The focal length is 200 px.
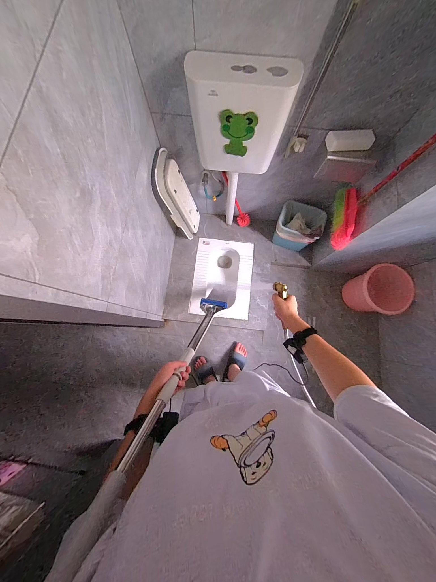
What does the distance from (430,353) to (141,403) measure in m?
1.547

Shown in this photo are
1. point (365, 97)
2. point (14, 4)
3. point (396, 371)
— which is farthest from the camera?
point (396, 371)

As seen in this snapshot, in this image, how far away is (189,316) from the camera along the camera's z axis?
1376mm

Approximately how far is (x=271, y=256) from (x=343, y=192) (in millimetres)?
582

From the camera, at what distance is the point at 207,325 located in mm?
878

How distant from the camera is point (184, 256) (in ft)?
4.709

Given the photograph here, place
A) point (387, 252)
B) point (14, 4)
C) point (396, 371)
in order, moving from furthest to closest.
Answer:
point (396, 371) → point (387, 252) → point (14, 4)

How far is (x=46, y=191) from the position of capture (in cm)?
40.9

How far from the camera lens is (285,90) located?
0.613m

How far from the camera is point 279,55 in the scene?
2.000 ft

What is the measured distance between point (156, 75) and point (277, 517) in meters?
1.138

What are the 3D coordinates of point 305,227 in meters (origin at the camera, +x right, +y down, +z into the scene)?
(0.563, -0.407, 1.300)

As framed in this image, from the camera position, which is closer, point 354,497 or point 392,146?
point 354,497

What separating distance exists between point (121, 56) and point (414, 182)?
1.031m

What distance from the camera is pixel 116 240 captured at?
27.08 inches

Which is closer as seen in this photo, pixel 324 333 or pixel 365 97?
pixel 365 97

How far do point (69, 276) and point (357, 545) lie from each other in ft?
2.061

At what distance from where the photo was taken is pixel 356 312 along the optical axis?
4.710ft

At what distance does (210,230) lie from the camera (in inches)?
58.43

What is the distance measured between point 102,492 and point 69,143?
25.80 inches

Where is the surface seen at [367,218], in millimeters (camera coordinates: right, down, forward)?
(675, -329, 911)

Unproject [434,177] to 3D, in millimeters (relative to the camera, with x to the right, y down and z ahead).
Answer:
(701, -367, 650)

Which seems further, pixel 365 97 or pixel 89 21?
pixel 365 97
